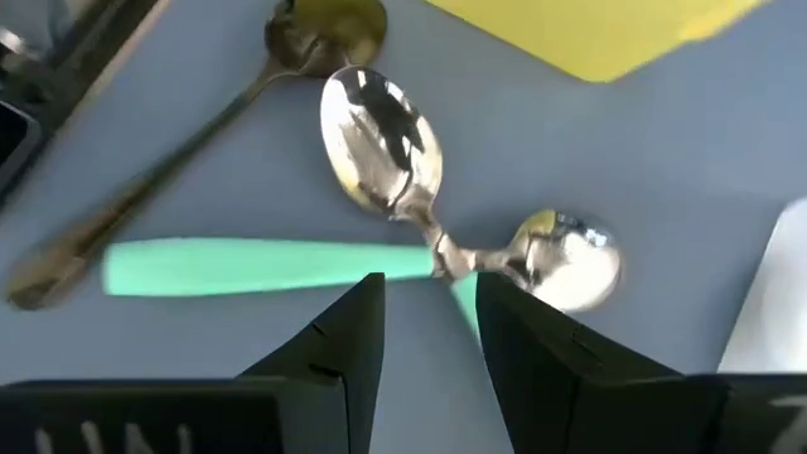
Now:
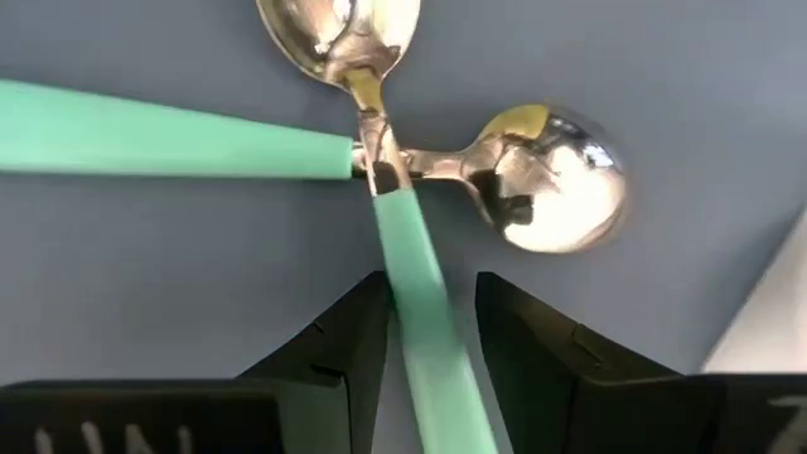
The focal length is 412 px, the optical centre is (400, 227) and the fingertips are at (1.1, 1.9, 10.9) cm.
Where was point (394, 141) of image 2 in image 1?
[451, 244]
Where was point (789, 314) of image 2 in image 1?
[761, 339]
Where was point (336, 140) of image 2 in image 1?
[407, 248]
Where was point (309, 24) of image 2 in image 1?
[381, 191]
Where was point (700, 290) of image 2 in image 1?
[693, 327]
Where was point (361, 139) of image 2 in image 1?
[428, 245]
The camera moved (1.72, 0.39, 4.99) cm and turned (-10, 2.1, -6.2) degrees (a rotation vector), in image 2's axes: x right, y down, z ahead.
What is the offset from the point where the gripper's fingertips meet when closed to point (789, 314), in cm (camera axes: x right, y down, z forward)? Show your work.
Same point in image 1: (761, 339)
Lens distortion: small
Corrected for the turn = (761, 339) rotated by (10, -2.1, 6.2) degrees = (713, 297)
Parallax in x = 713 - 789 = -76 px
Pixels from centre = 713 - 400 = 313 px
Depth = (focal length × move right - pixels from centre × move ahead) / parallax = (412 × 1.72 - 313 × 4.99) / (-76) = (708.64 - 1561.87) / (-76) = -853.23 / (-76) = 11.2 cm
Right of the camera = (x - centre x) × depth / focal length = (789 - 400) × 11.2 / 412 = 10.6 cm
Down from the camera = (y - centre y) × depth / focal length = (314 - 227) × 11.2 / 412 = 2.4 cm
From the fingertips = (right, down, depth) - fingertips = (10.6, 2.4, 11.2) - (1.1, 1.9, 10.9) = (9.5, 0.5, 0.3) cm
Is that point where the fingertips would close? no
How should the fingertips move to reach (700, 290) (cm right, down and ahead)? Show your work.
Same point in image 1: (693, 327)
Lens distortion: small
Corrected for the turn = (693, 327) rotated by (10, -2.1, 6.2) degrees = (654, 280)
Parallax in x = 654 - 700 = -46 px
Pixels from centre = 654 - 400 = 254 px
Depth = (focal length × move right - pixels from centre × move ahead) / parallax = (412 × 1.72 - 254 × 4.99) / (-46) = (708.64 - 1267.46) / (-46) = -558.82 / (-46) = 12.1 cm
Right of the camera = (x - centre x) × depth / focal length = (700 - 400) × 12.1 / 412 = 8.8 cm
Down from the camera = (y - centre y) × depth / focal length = (290 - 227) × 12.1 / 412 = 1.9 cm
From the fingertips = (right, down, depth) - fingertips = (8.8, 1.9, 12.1) - (1.1, 1.9, 10.9) = (7.7, 0.0, 1.2) cm
Is that point where the fingertips would close? no
